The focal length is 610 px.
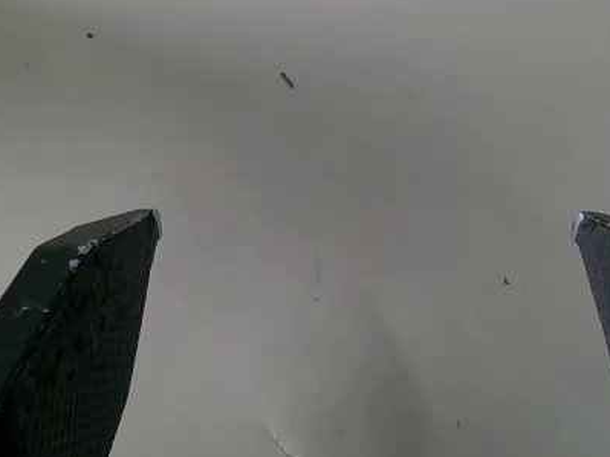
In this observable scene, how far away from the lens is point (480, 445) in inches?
5.00

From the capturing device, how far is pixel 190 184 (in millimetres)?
152

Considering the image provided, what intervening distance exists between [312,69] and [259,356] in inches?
3.60

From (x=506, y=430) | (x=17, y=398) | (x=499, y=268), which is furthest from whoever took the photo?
(x=499, y=268)

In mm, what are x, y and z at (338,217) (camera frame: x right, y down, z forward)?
(9, -3, 154)

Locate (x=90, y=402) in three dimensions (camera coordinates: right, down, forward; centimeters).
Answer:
(-2.6, 2.1, 7.5)

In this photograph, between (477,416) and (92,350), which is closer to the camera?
(92,350)

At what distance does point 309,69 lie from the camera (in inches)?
7.13

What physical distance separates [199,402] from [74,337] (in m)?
0.058

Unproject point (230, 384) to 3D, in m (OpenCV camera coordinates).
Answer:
(-0.015, 0.032, 0.127)

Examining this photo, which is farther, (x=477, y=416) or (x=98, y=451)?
(x=477, y=416)

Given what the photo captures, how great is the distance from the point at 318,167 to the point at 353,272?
0.105 feet

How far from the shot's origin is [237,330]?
0.134m

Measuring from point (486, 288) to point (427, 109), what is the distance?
60mm

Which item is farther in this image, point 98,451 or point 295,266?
point 295,266

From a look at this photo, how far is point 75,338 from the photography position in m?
0.071

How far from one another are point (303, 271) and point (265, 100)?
55mm

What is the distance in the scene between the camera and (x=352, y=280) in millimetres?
145

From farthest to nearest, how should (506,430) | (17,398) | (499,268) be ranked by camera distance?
(499,268) → (506,430) → (17,398)

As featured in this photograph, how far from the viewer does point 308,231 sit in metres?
0.151

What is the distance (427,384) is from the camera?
13.4 centimetres

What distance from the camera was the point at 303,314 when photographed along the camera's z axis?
0.139 metres
